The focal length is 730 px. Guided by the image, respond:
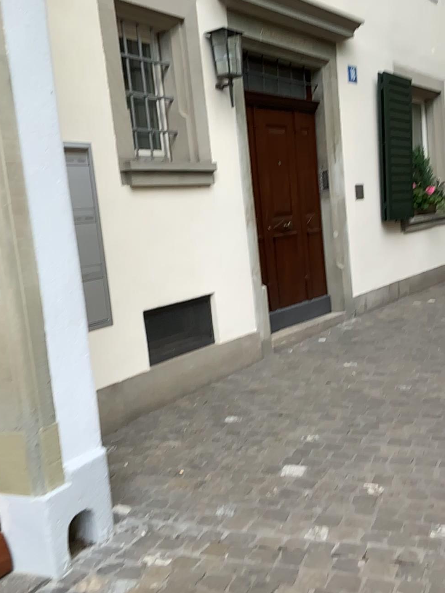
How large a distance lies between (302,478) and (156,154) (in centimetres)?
236

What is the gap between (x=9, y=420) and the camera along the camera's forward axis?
2.54 metres

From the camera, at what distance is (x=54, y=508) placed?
2644 millimetres

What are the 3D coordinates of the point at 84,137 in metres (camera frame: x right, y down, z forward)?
(-0.77, -0.89, 4.07)

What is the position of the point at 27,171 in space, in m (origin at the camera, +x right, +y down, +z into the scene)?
(-0.70, -0.45, 2.60)

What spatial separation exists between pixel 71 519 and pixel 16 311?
34.2 inches

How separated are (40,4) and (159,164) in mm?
1964

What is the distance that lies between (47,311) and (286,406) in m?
2.12

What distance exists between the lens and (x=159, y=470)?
3.56m

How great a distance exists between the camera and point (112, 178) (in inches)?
166

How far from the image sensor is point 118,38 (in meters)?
4.55

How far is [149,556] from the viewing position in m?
2.70

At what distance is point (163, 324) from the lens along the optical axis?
4783mm

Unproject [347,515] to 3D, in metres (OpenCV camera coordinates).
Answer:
(0.50, 0.88, 2.91)

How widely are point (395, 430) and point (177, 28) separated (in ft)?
9.95

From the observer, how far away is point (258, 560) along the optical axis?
8.54ft

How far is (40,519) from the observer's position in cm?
258
